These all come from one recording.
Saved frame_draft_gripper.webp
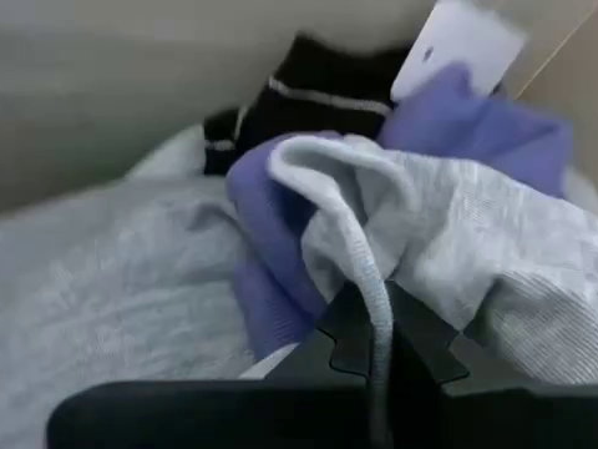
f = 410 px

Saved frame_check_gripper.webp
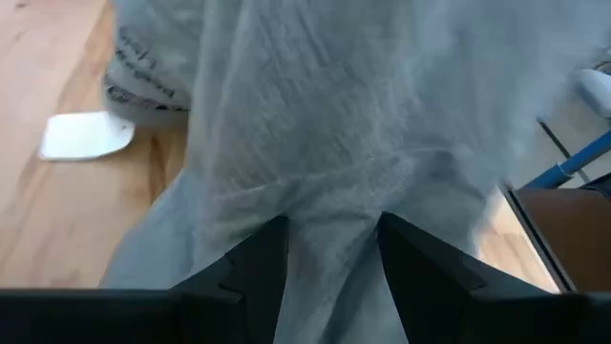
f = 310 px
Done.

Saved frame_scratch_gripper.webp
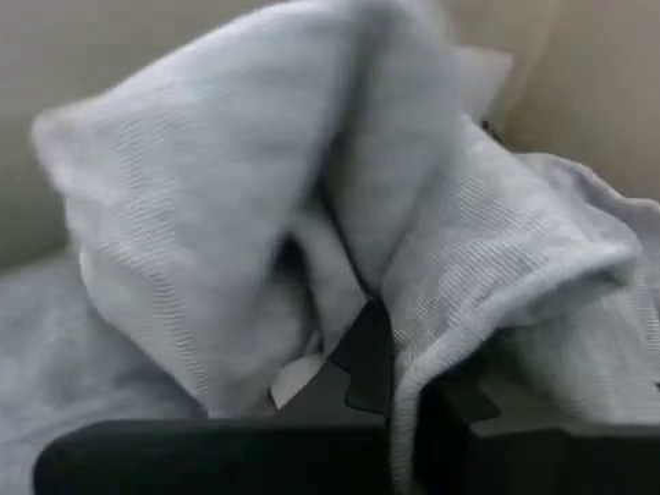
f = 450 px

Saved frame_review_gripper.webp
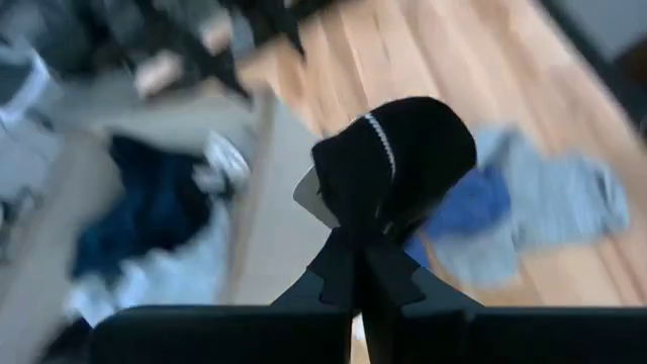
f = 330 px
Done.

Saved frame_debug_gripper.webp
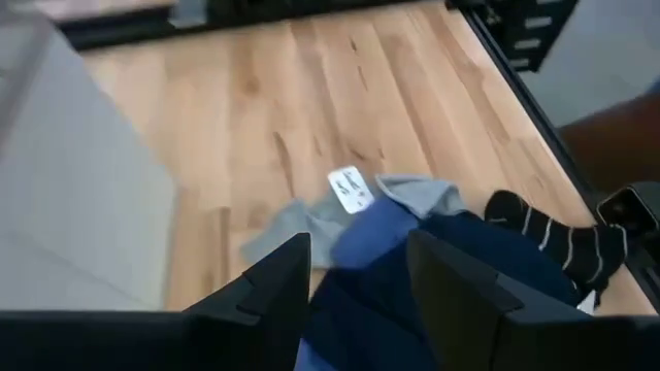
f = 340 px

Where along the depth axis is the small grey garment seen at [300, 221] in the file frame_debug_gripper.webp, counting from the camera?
about 32 cm

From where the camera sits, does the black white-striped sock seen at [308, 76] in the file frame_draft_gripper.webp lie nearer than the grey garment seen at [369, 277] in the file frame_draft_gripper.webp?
no

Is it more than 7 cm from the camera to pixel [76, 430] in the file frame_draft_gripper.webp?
no

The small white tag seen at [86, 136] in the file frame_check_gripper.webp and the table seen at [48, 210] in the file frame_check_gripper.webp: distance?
about 5 cm

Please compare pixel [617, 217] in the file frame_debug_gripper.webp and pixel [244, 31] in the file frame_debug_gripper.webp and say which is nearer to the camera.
pixel [617, 217] in the file frame_debug_gripper.webp

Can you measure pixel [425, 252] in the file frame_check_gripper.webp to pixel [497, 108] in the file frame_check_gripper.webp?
about 6 cm

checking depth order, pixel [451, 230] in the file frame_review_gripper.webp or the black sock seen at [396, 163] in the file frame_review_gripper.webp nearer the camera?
the black sock seen at [396, 163] in the file frame_review_gripper.webp

